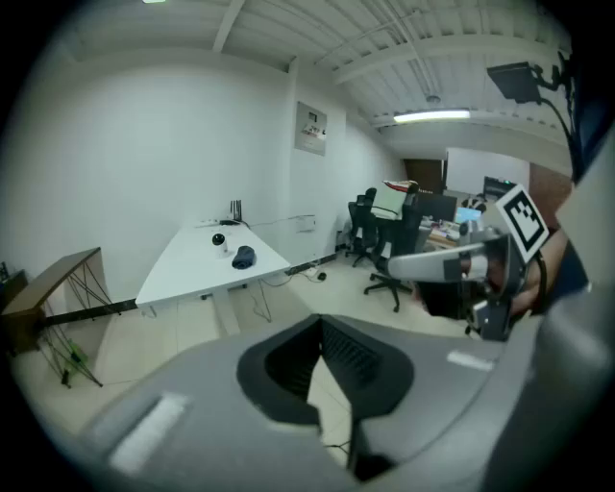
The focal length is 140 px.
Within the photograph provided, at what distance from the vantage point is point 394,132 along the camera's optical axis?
7.839ft

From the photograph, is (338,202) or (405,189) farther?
(338,202)

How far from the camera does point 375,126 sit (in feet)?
7.651

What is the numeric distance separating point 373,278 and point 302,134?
1918 millimetres

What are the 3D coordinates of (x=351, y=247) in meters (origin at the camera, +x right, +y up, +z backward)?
(0.629, -0.056, -2.293)

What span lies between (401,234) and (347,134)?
1895 mm

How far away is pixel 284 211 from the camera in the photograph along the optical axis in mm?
1615

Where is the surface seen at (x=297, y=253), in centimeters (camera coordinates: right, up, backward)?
(-18.9, -11.8, -184.0)

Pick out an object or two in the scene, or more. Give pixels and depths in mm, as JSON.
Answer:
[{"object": "cloth", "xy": [244, 258], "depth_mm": 548}]

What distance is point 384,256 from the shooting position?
4.184ft

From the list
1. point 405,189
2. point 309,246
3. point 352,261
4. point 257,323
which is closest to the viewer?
point 405,189

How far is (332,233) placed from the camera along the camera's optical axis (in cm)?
214.6

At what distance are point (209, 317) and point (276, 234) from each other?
1146mm

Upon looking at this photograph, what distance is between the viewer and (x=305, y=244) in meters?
1.878

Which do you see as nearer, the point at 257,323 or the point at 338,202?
the point at 257,323

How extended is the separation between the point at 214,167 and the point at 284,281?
4.813 ft

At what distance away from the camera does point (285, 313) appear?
1.246 metres

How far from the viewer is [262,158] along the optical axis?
140.0cm
